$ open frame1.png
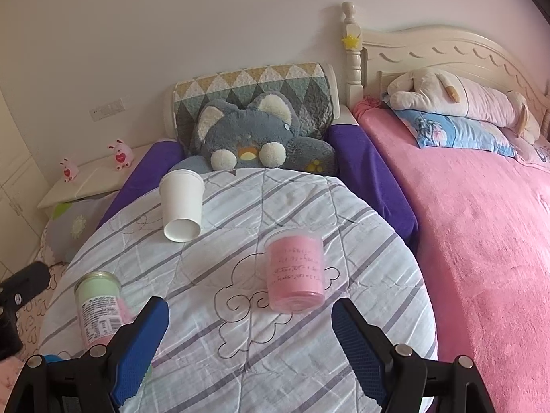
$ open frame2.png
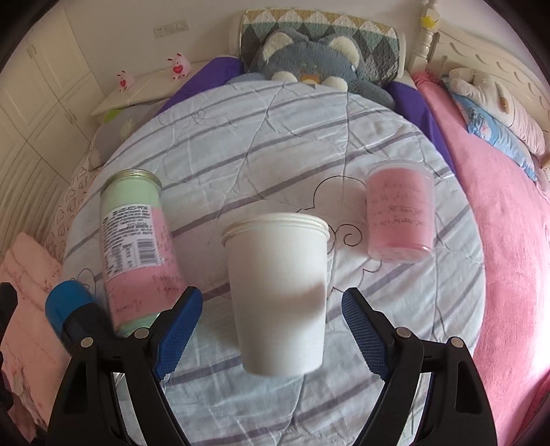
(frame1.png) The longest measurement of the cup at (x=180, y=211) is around 111 mm.
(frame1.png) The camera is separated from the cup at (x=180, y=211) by 323 mm.
